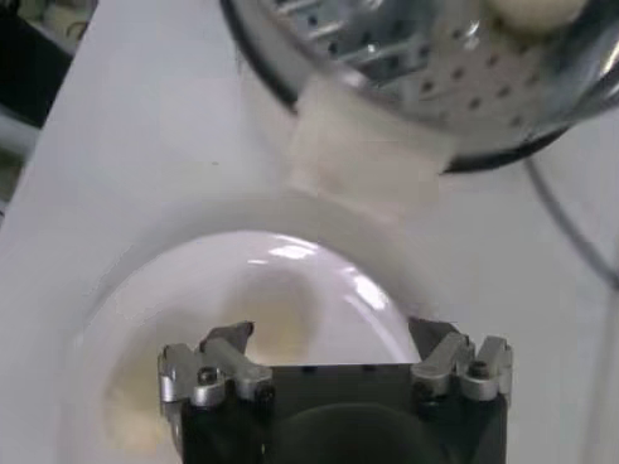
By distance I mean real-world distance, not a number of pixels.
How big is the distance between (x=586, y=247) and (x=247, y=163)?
0.365 metres

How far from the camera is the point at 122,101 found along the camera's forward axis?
1.326 feet

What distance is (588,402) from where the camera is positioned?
405 mm

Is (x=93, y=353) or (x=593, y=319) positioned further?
(x=593, y=319)

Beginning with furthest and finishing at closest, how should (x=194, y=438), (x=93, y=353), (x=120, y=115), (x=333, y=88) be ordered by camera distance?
(x=120, y=115)
(x=93, y=353)
(x=333, y=88)
(x=194, y=438)

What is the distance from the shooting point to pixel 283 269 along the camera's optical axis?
1.240 ft

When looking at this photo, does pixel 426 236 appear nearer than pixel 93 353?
No

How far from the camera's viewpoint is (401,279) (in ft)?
1.331

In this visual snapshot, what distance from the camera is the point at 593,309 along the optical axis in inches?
16.55

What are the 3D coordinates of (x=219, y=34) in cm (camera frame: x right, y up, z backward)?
(-9.0, 19.9, -42.3)

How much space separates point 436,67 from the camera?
278mm

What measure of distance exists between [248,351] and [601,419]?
361 mm

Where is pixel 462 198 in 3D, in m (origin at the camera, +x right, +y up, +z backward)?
(0.158, 0.034, -0.425)

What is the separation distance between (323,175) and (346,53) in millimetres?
107

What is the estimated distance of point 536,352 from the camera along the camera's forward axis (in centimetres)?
40.8

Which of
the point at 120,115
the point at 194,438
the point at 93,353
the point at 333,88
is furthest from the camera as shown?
the point at 120,115

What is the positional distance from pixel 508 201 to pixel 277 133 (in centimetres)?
24.9

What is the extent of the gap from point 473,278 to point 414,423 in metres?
0.317

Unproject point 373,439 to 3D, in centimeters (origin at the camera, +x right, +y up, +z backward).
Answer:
(1.9, -6.0, -11.8)

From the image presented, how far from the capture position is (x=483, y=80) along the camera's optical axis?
0.916ft

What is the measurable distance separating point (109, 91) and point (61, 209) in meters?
0.122

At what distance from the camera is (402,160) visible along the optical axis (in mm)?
214
